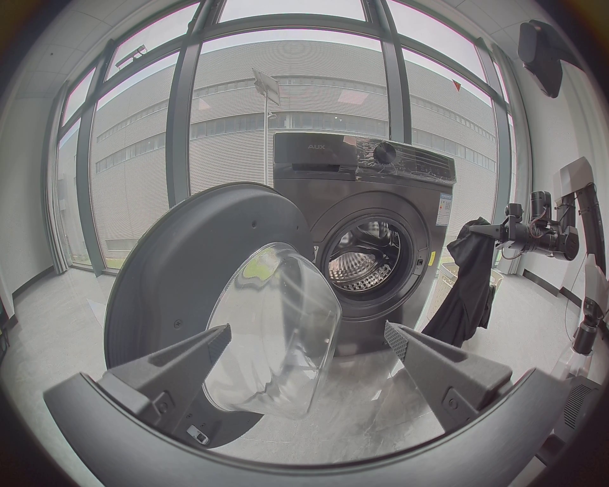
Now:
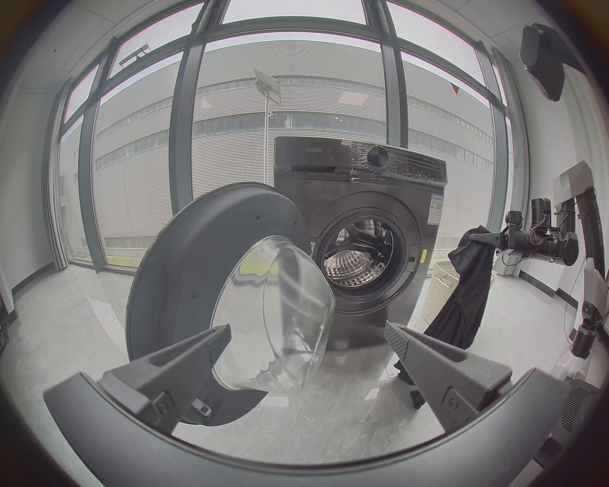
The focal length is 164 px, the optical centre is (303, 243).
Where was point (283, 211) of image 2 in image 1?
[283, 214]
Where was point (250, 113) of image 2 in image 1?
[249, 114]
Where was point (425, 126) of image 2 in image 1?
[428, 123]
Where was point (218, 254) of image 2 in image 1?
[205, 271]
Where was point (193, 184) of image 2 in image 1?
[191, 185]
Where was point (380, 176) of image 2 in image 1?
[387, 175]
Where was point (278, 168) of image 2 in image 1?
[278, 167]
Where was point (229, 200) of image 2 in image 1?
[217, 204]
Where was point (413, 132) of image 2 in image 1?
[413, 130]
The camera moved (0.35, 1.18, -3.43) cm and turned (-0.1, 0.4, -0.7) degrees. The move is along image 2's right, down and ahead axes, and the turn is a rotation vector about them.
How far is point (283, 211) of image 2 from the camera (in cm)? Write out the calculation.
Match in image 1: (283, 214)
Lens distortion: small
Without the rotation = (283, 214) rotated by (0.1, -0.4, 0.7) degrees = (282, 213)
Disparity in y = 213 − 211 = 2 px, too small to triangulate
Estimated depth ≈ 28.9 cm
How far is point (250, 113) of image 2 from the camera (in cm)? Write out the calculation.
Match in image 1: (249, 114)
Lens distortion: too large to triangulate
Estimated depth ≈ 91.3 cm
